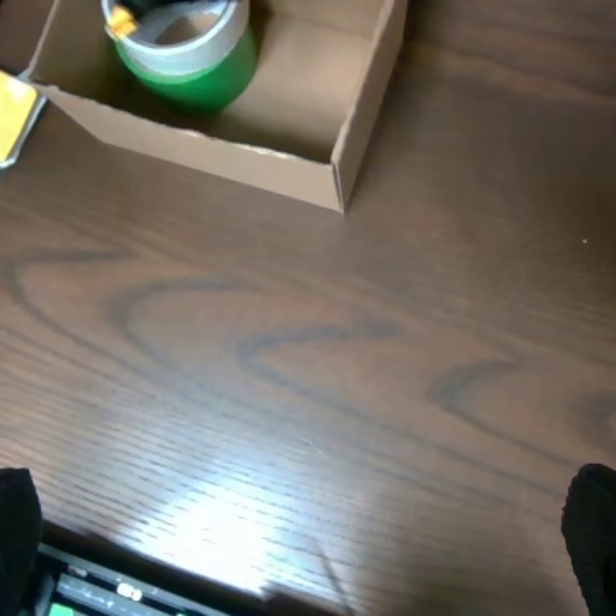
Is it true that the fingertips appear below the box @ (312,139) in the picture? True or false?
True.
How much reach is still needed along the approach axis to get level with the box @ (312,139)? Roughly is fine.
Roughly 13 inches.
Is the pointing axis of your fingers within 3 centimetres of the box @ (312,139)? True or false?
True.
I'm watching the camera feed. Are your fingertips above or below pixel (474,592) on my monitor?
Above.
